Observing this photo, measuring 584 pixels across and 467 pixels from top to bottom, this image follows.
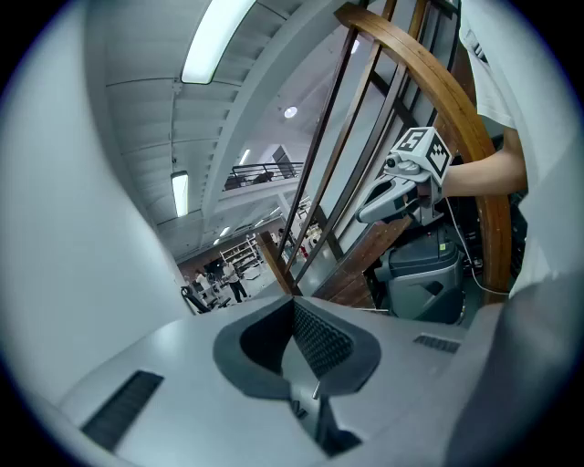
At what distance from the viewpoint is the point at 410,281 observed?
28.65 inches

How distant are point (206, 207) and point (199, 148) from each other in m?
1.64

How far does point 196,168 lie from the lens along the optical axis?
171.4cm

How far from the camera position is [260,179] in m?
4.68

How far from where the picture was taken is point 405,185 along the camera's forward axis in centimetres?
17.1

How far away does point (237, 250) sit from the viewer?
5185 mm

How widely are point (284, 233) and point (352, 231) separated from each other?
1.59 metres

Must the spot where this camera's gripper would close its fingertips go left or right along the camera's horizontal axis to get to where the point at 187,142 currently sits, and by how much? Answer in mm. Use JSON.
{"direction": "left", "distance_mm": 1225}

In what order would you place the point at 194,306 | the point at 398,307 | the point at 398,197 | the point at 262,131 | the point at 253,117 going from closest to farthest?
1. the point at 398,197
2. the point at 398,307
3. the point at 253,117
4. the point at 194,306
5. the point at 262,131

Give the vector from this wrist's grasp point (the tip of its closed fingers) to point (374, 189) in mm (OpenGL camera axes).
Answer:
(143, 130, -118)

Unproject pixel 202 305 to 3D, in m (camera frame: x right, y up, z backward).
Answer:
(-1.393, -1.145, -1.732)

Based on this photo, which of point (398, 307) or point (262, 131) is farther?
point (262, 131)

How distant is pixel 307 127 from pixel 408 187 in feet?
16.95

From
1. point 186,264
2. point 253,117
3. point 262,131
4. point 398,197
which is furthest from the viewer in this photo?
point 186,264

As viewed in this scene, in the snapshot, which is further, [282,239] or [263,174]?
[263,174]

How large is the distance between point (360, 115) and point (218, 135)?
6.876ft

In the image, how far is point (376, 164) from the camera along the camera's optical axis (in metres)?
1.81

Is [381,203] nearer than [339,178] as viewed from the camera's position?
Yes

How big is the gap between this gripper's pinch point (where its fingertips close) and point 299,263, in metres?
4.37

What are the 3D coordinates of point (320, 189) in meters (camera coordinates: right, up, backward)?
(0.210, 0.314, -1.007)

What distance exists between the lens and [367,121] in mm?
1627

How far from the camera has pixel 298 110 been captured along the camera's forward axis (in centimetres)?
318.3

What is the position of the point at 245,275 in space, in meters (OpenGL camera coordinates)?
(-1.805, -1.673, -4.880)

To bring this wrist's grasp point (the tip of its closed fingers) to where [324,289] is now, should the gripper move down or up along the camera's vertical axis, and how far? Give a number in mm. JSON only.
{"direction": "down", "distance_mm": 658}

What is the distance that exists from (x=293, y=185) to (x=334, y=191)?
306.0 centimetres

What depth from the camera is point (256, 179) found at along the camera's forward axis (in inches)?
179.08

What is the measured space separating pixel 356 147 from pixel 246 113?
169.9cm
